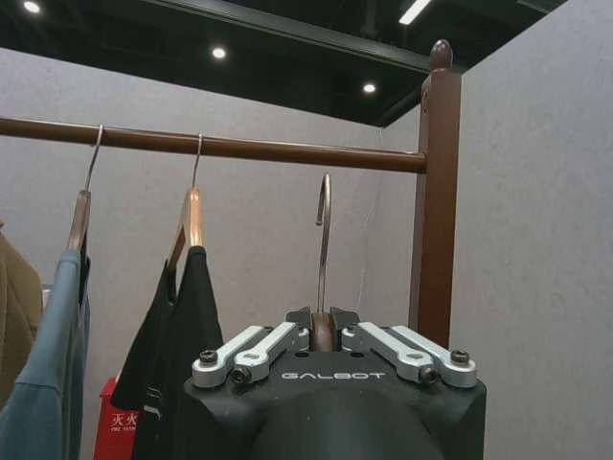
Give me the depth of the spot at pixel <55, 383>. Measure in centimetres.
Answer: ~26.4 centimetres.
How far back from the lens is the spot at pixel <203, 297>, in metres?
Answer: ~0.320 metres.
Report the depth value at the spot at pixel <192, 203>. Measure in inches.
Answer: ~16.6 inches.
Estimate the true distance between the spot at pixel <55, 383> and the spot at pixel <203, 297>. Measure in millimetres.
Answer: ~119 millimetres.
